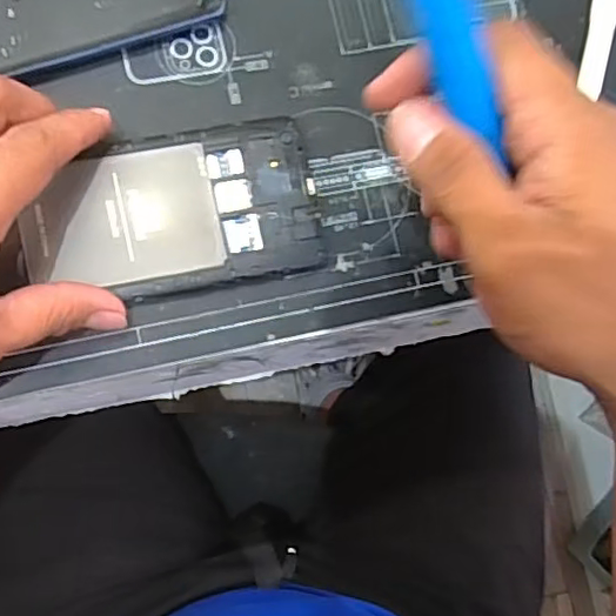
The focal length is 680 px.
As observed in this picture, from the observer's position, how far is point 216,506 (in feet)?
1.919

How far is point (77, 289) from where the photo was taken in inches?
10.54

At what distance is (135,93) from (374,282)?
13.8 cm

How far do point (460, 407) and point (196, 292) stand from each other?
26.2cm

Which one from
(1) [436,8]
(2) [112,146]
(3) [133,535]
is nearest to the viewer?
(1) [436,8]

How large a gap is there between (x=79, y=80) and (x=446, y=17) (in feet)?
0.544

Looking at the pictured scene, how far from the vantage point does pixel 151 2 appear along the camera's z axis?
1.071 ft

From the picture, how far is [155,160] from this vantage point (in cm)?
30.5

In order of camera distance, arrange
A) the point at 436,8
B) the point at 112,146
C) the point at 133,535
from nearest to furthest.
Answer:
the point at 436,8
the point at 112,146
the point at 133,535

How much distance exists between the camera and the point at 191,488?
1.846 feet

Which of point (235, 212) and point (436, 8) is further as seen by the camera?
point (235, 212)

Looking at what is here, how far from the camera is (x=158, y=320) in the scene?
0.978 feet

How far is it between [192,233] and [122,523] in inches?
9.91

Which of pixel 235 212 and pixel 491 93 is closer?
pixel 491 93

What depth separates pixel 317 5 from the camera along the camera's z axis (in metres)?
0.344

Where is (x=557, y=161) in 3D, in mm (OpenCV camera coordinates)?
(76, -43, 227)

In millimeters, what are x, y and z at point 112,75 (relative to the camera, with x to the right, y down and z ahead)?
(-90, -102, 316)

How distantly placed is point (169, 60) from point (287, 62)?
0.179 feet

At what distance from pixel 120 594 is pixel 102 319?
9.62 inches

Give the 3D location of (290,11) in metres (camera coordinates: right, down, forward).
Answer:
(-0.011, -0.136, 0.341)

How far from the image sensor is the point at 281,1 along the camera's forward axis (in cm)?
34.1

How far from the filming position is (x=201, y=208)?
30.4 cm
